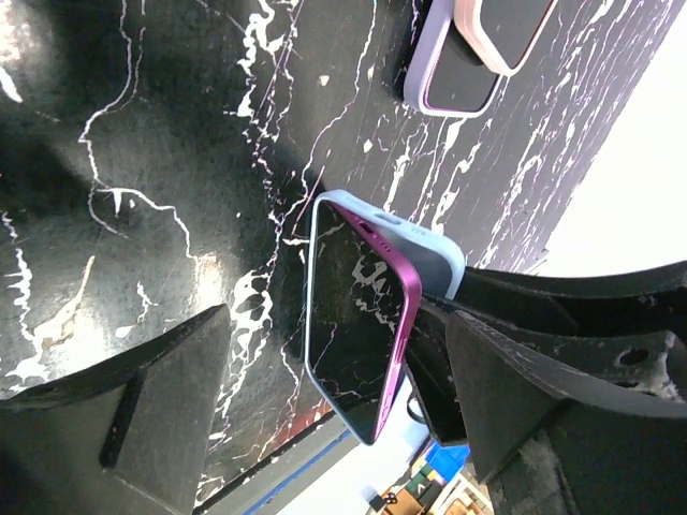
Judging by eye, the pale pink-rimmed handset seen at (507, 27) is 19 cm from the camera.
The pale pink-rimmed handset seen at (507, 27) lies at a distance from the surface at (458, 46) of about 2 cm.
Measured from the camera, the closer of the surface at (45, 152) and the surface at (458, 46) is the surface at (45, 152).
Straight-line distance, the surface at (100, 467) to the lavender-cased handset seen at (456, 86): 21 cm.
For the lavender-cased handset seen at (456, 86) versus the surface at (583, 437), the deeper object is the lavender-cased handset seen at (456, 86).
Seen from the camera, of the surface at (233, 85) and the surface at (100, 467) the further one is the surface at (233, 85).
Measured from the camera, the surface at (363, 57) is 17 cm away.
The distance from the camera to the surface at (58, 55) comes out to 10 cm.
